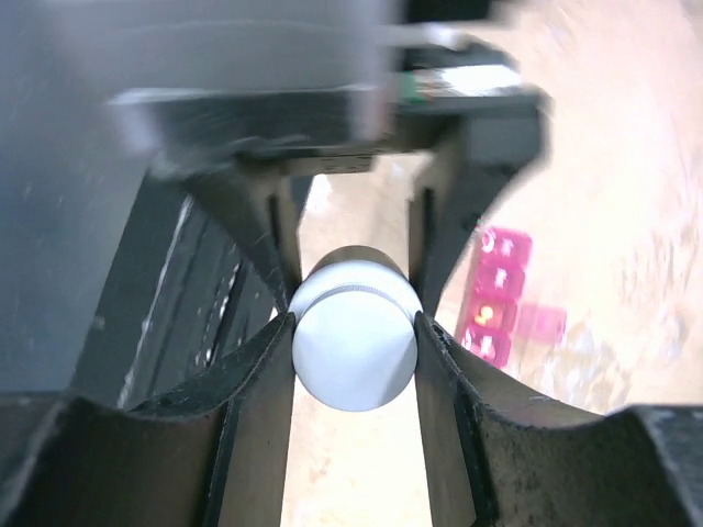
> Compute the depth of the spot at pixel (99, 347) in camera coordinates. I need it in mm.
Depth: 381 mm.
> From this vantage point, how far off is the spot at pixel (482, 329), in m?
Depth: 0.362 m.
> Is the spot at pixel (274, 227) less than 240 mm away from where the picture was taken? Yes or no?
yes
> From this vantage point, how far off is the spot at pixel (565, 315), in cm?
Roughly 37.6 cm.
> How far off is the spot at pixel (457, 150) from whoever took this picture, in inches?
It's 5.0 in away.
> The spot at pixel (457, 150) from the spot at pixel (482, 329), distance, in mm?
They're about 261 mm apart.
